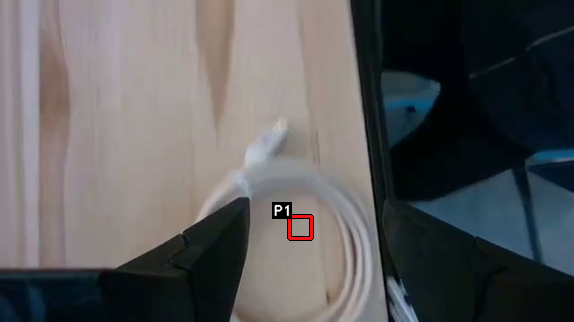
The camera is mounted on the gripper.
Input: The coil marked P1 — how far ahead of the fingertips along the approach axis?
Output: Around 9.8 centimeters forward.
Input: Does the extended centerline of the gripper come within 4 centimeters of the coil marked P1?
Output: no
